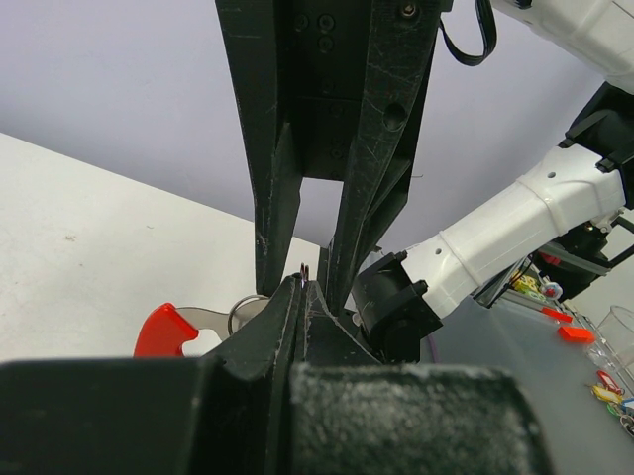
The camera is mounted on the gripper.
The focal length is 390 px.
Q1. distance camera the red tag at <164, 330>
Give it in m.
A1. 0.168 meters, roughly.

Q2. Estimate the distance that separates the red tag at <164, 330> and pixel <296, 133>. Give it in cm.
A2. 10.2 centimeters

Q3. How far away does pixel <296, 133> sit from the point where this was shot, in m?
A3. Around 0.168 meters.

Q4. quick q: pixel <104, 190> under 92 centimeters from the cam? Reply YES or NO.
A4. YES

